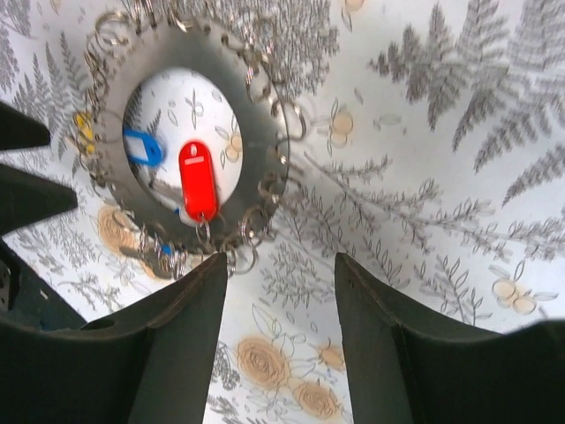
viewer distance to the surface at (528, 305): 151 millimeters
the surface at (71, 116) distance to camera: 250 millimeters
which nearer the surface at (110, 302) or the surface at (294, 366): the surface at (294, 366)
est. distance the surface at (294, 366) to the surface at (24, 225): 168 millimeters
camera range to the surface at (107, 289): 289 millimeters
